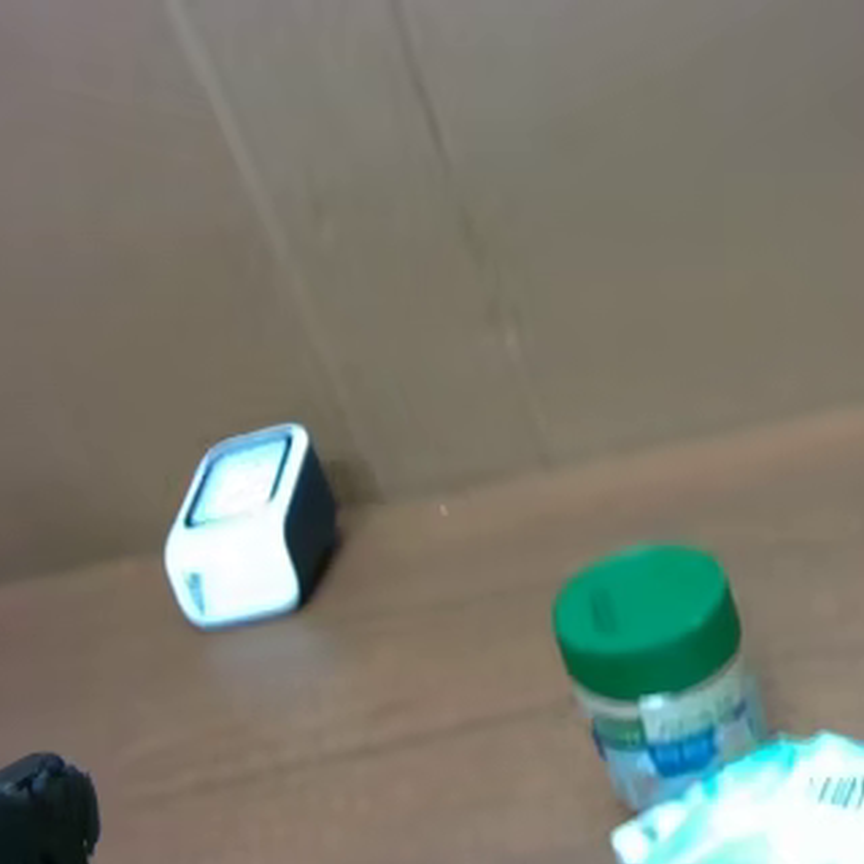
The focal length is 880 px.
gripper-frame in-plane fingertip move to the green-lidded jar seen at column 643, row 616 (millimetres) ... 33 right, 95 down
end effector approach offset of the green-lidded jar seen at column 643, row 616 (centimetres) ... 18
